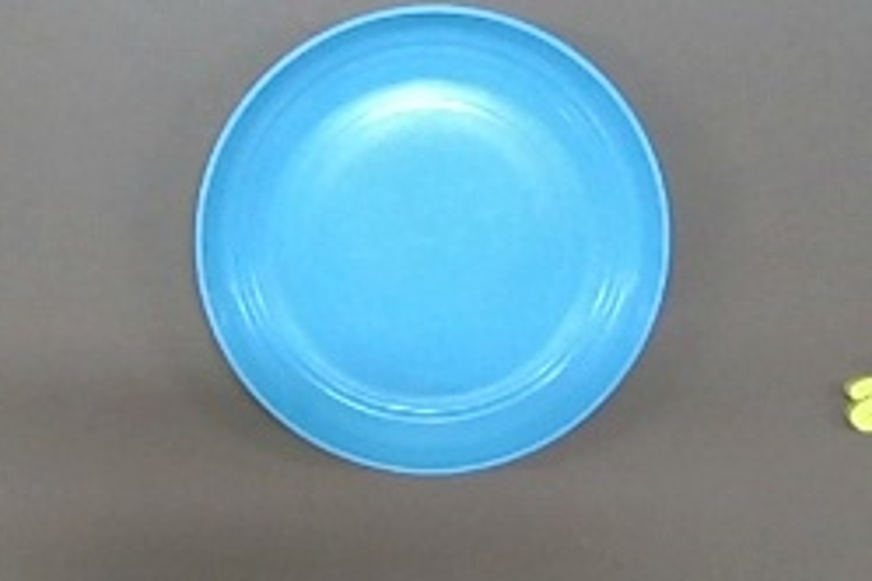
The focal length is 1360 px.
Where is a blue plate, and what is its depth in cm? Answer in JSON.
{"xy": [432, 225], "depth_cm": 58.3}
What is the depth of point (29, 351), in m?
0.601
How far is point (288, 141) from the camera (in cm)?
57.4
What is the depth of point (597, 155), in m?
0.573
